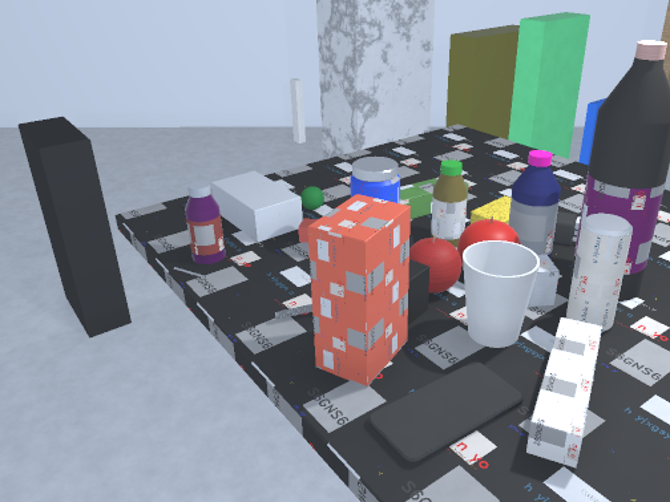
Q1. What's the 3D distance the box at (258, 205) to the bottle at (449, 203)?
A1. approx. 289 millimeters

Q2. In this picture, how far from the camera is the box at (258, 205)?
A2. approx. 926 millimeters

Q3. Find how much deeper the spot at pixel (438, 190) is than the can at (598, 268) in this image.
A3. approx. 203 millimeters

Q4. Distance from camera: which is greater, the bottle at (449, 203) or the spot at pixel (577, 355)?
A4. the bottle at (449, 203)

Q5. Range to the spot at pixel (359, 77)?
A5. approx. 2759 millimeters

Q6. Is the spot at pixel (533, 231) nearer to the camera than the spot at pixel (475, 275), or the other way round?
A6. the spot at pixel (475, 275)

